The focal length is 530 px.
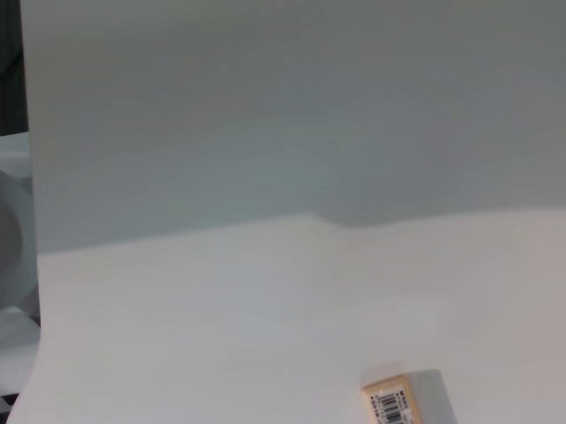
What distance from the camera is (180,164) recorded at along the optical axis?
0.29 m

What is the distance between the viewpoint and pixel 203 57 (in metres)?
0.31

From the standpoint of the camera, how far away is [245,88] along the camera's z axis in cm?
30.1

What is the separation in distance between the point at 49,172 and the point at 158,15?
0.359 feet

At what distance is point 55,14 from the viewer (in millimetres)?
318

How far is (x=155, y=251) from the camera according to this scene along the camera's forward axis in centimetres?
28.3

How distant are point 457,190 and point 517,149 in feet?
0.13

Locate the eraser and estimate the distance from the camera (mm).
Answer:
(403, 402), 260 mm

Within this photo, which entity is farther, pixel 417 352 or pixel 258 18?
pixel 258 18

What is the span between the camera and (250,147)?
293mm

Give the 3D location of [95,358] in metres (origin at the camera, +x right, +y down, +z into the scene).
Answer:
(-0.098, 0.073, 0.273)

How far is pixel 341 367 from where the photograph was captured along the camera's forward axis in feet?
0.87

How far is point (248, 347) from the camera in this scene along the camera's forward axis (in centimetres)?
27.0

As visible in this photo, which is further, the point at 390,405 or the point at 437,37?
the point at 437,37

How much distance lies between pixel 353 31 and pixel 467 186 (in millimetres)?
108

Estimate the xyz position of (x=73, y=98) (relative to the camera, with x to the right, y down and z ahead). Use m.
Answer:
(-0.122, -0.065, 0.305)

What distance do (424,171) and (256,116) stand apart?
3.81 inches
